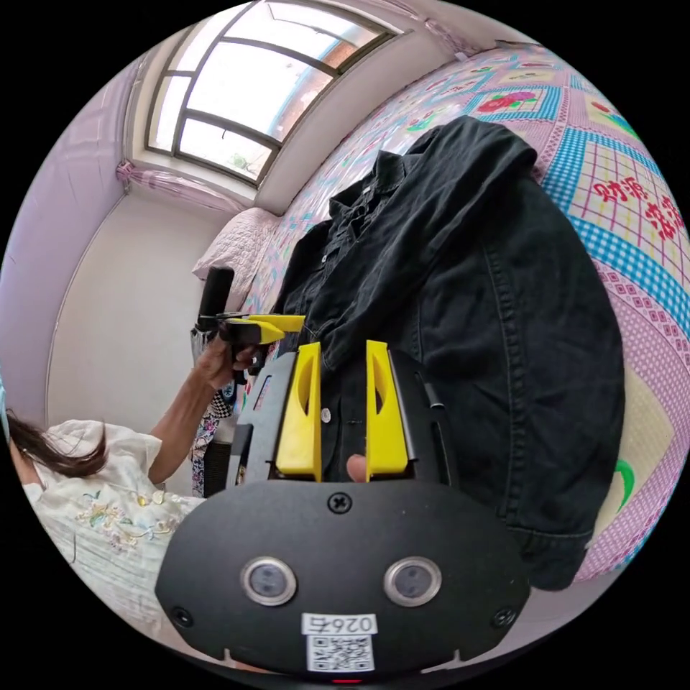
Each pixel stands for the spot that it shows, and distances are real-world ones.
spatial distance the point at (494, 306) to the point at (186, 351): 2556 millimeters
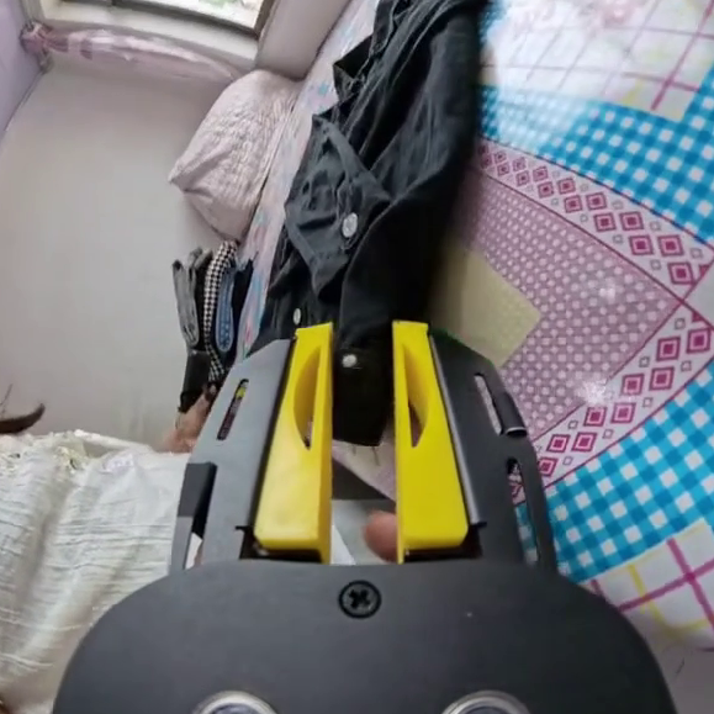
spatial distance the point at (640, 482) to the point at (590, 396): 41 millimeters
